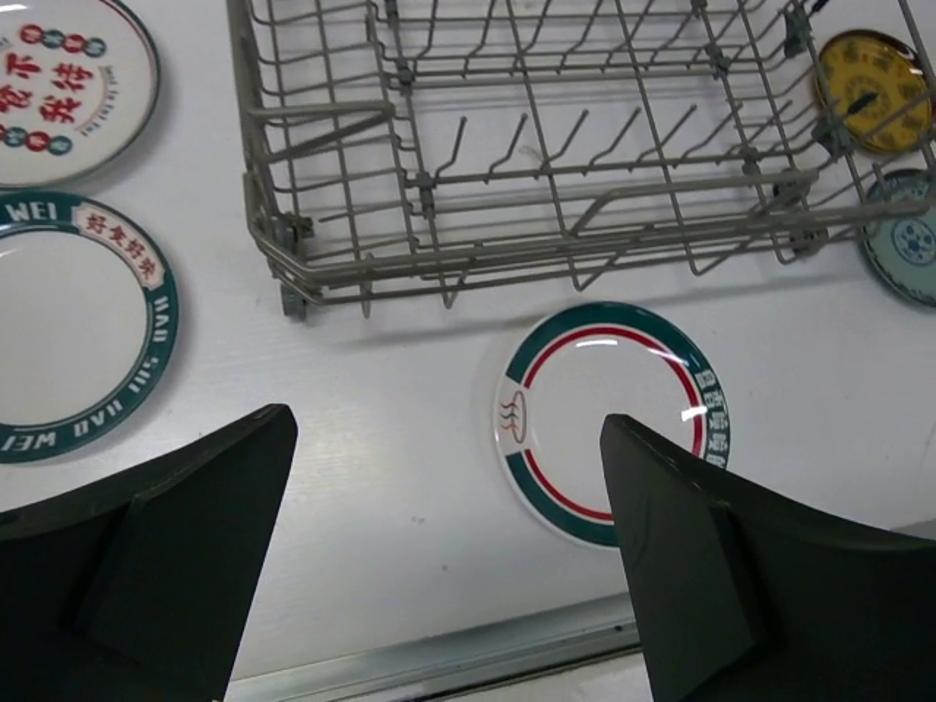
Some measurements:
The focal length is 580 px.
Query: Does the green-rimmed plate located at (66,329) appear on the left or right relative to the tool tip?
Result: left
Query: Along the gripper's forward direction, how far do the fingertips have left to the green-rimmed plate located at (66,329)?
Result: around 197 millimeters
